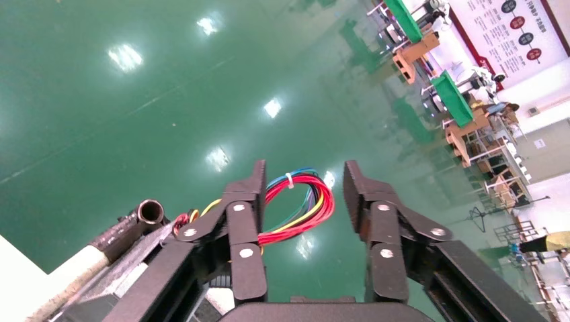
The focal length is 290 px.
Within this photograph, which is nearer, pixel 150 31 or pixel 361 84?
pixel 150 31

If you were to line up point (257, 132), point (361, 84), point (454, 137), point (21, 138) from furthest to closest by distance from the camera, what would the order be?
1. point (454, 137)
2. point (361, 84)
3. point (257, 132)
4. point (21, 138)

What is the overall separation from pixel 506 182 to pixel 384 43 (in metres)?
3.205

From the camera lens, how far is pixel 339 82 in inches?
112.79

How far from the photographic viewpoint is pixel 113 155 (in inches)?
48.05

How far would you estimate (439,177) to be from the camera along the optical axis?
3.719 meters

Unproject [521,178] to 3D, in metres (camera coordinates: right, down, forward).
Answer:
(3.976, 0.248, 4.924)

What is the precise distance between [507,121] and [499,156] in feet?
2.242

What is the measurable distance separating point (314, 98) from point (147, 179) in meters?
1.569

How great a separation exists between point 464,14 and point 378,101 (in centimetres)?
352.5

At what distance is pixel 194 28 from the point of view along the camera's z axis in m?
1.838

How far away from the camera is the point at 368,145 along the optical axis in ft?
9.072

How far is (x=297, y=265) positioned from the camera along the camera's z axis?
1663 mm

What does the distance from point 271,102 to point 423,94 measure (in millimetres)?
3505

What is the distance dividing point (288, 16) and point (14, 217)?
8.244ft

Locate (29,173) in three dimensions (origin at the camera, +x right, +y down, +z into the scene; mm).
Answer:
(-895, 32, 1009)

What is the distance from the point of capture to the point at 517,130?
522.2 centimetres

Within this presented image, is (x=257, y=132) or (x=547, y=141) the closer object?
(x=257, y=132)

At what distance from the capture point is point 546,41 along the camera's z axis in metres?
4.823

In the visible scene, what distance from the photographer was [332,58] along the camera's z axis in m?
2.984

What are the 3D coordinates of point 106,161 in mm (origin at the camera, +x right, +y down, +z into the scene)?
(-738, -12, 1193)

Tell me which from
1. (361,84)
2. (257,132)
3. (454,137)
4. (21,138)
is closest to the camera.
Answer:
(21,138)

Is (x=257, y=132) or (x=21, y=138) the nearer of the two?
(x=21, y=138)
